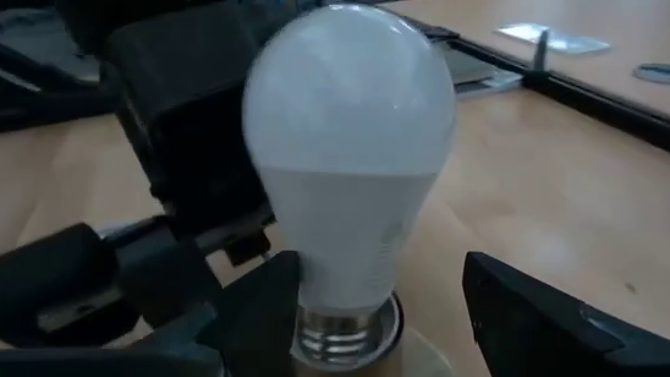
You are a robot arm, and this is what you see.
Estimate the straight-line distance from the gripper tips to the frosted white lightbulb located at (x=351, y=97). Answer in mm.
51 millimeters
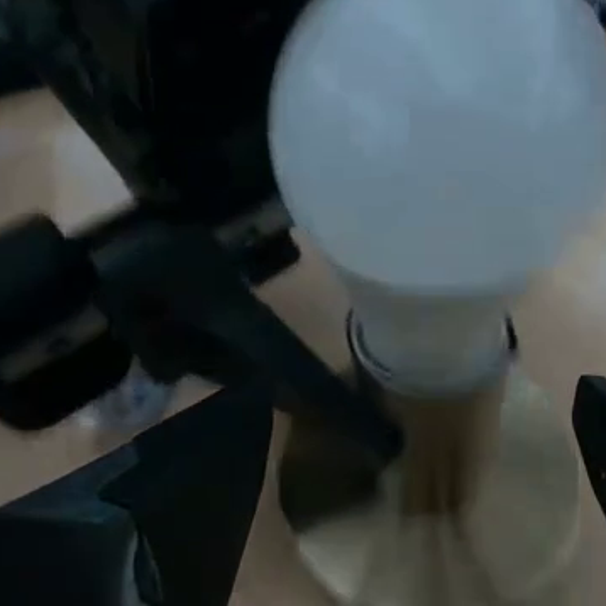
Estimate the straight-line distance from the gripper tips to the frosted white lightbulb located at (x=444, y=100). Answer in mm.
56 millimeters
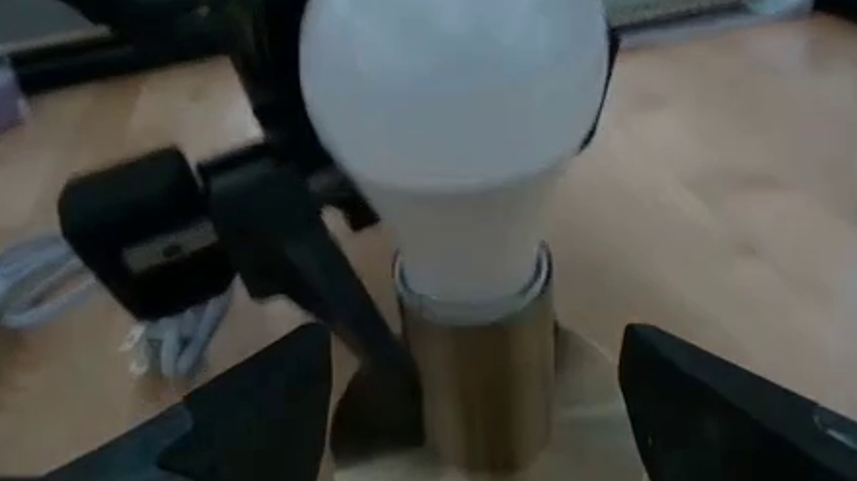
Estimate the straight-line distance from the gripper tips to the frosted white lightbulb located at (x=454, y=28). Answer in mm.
54 millimeters
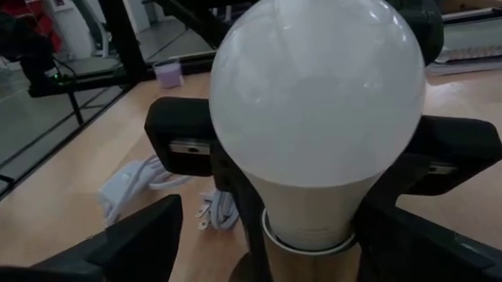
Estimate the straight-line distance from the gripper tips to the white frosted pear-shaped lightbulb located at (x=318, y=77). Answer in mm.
57 millimeters
